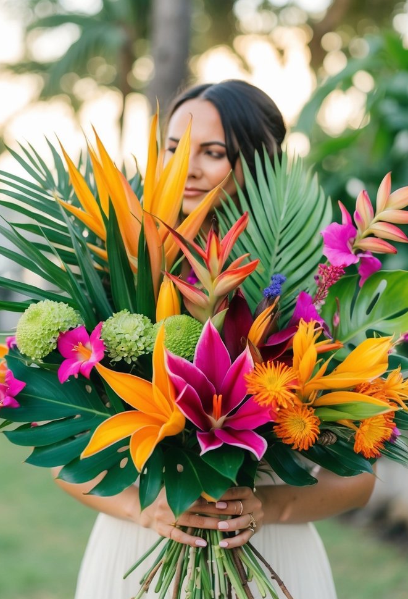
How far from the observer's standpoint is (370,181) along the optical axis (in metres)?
3.70

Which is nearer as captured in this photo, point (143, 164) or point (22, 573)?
point (143, 164)

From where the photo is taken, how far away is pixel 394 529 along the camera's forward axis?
4.16 meters

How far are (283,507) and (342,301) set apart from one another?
0.42 metres

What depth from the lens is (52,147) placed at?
148 centimetres

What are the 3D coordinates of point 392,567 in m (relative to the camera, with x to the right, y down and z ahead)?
(0.98, 1.39, 3.71)

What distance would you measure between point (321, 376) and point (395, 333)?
0.19 m

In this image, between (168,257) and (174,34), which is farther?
(174,34)

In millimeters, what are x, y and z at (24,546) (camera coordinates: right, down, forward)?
(-1031, 1423, 4126)

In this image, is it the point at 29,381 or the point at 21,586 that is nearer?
the point at 29,381

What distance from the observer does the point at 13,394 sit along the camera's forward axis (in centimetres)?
107

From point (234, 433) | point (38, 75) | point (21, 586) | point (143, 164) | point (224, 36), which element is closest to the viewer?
point (234, 433)

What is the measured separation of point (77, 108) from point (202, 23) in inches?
203

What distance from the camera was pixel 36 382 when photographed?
1.11 meters

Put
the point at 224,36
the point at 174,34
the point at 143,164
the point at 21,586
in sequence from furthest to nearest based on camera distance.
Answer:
the point at 224,36, the point at 174,34, the point at 21,586, the point at 143,164

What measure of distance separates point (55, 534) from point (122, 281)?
3578 millimetres

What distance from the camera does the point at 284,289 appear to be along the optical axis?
1.22 metres

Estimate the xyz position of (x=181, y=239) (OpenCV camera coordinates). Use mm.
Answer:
(-34, -90, 1065)

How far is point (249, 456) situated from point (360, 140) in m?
3.16

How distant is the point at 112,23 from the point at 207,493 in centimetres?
1247

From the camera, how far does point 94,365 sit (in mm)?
1076

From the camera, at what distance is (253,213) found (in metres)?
1.33

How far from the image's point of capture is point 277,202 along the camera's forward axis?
1.29m
